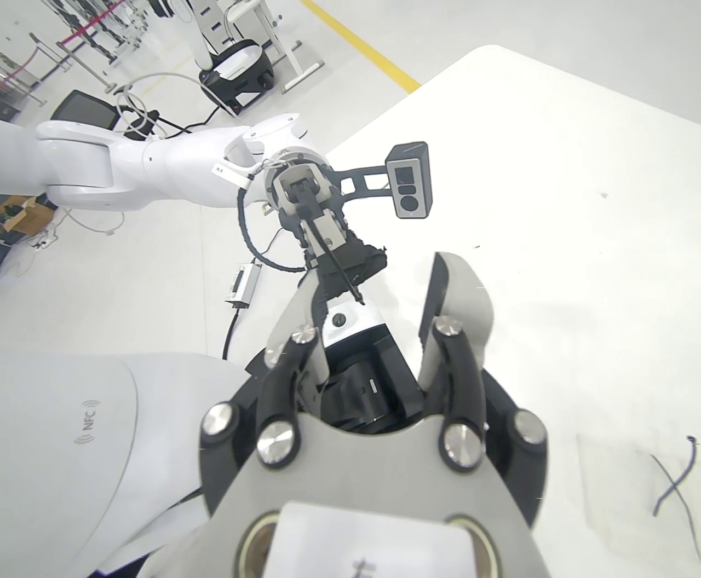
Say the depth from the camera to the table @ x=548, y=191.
Around 42.9 cm
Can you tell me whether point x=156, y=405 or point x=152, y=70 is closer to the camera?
Point x=156, y=405
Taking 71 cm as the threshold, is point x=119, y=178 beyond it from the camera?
No
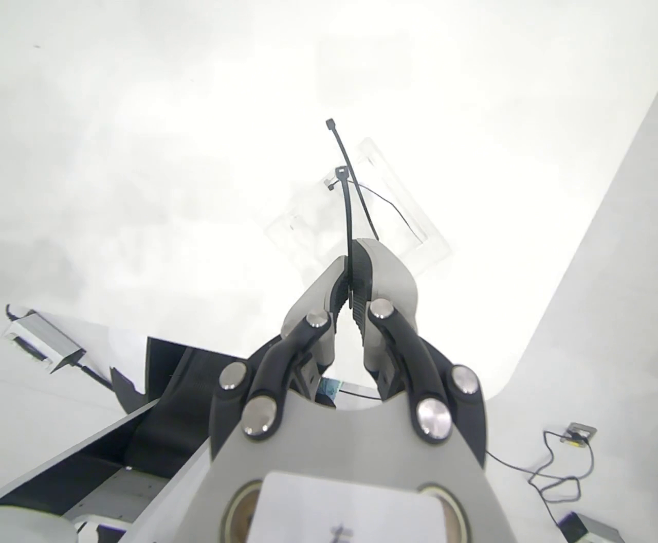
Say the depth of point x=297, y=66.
Around 16.8 cm
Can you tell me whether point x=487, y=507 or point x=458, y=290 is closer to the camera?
Point x=487, y=507
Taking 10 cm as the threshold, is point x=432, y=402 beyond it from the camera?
No
